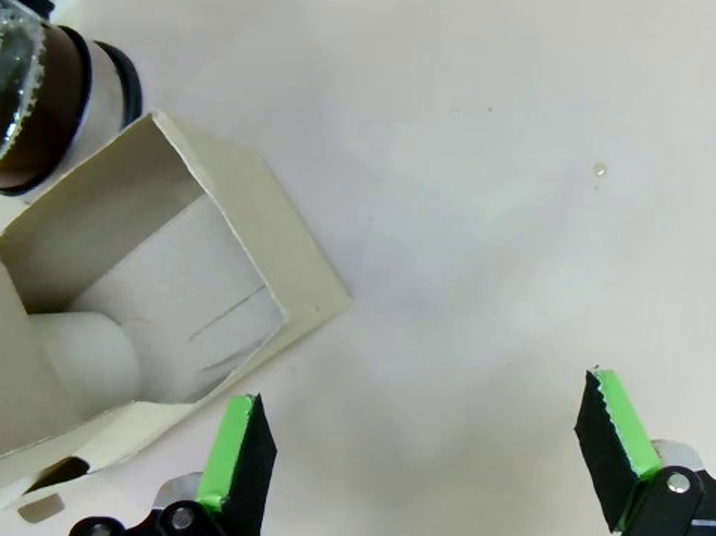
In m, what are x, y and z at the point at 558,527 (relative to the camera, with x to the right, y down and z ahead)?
(0.091, 0.121, 0.220)

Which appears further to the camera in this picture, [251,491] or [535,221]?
[535,221]

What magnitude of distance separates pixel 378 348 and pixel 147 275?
0.126m

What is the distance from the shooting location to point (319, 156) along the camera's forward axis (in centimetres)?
25.1

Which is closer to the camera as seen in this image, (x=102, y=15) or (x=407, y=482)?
(x=407, y=482)

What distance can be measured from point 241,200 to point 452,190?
10.0 cm

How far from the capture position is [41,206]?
0.605 feet

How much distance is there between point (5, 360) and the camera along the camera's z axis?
154 mm

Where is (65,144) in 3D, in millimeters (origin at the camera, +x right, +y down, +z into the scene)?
(-145, -60, 237)

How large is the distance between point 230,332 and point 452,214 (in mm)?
118

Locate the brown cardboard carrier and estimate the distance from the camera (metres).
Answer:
[141, 291], 0.267 metres

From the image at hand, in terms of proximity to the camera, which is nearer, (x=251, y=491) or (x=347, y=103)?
(x=251, y=491)

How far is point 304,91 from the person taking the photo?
255mm

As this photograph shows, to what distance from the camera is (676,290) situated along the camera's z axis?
0.214 meters

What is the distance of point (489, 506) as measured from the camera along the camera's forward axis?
22.7 centimetres

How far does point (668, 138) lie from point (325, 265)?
0.170m

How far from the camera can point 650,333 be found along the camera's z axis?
0.216m

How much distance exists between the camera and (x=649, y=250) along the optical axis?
0.715ft
